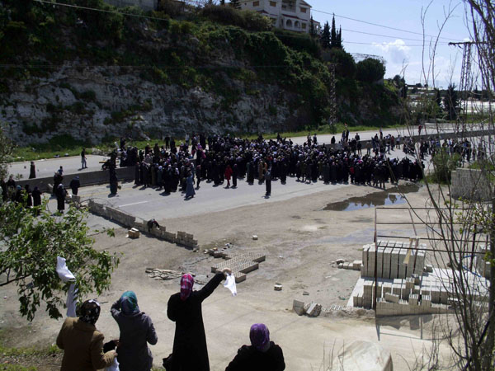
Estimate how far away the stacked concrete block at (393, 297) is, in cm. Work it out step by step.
Edges: (384, 296), (399, 300)
True span ≈ 31.6 cm
Span in the image = √((399 - 384)² + (300 - 296)²) = 16 px
Focal length ≈ 490 px
Depth = focal length · true span / span in the image = 490 · 31.6 / 16 = 967.8 cm
